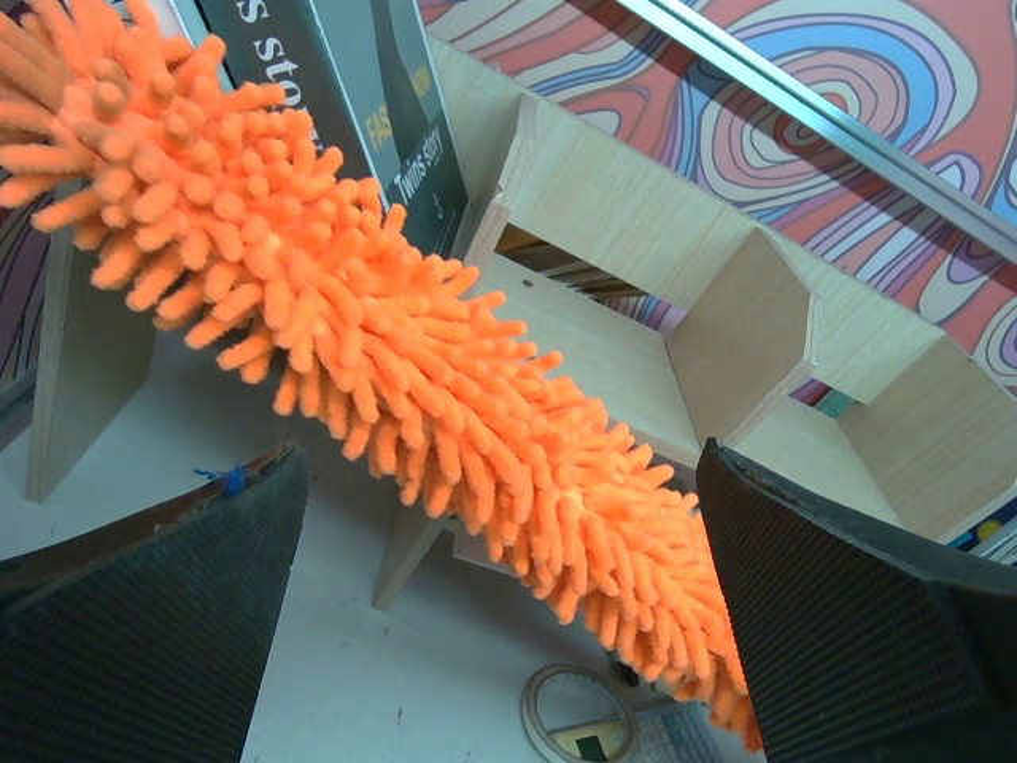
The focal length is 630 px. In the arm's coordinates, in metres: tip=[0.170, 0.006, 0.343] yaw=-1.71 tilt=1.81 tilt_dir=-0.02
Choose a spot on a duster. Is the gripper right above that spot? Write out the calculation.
Duster: pixel (399, 350)
Spot straight below the gripper: below the image
Error right in the image ≈ -0.025 m
Error up in the image ≈ 0.067 m
Image right, in the arm's axes = (cos(yaw), sin(yaw)) = (cos(-1.71), sin(-1.71)) = (-0.139, -0.990)
Image up, in the arm's axes = (-sin(yaw), cos(yaw)) = (0.990, -0.139)
Move = error right * image right + error up * image up = -0.025 * (-0.139, -0.990) + 0.067 * (0.990, -0.139) = (0.070, 0.015) m
Target = tip + move = (0.170, 0.006) + (0.070, 0.015) = (0.240, 0.021) m
Distance to move = sqrt(0.070^2 + 0.015^2) = 0.072 m
Lined up (within 0.02 m)? 0.072 >= 0.02, so no
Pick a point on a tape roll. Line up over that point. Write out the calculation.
Tape roll: pixel (580, 717)
Spot straight below the gripper: below the image
Error right in the image ≈ 0.241 m
Error up in the image ≈ 0.143 m
Image right, in the arm's axes = (cos(yaw), sin(yaw)) = (cos(-1.71), sin(-1.71)) = (-0.139, -0.990)
Image up, in the arm's axes = (-sin(yaw), cos(yaw)) = (0.990, -0.139)
Move = error right * image right + error up * image up = 0.241 * (-0.139, -0.990) + 0.143 * (0.990, -0.139) = (0.108, -0.258) m
Target = tip + move = (0.170, 0.006) + (0.108, -0.258) = (0.278, -0.252) m
Distance to move = sqrt(0.108^2 + (-0.258)^2) = 0.280 m
Lined up to begin with (within 0.02 m)? 0.280 >= 0.02, so no
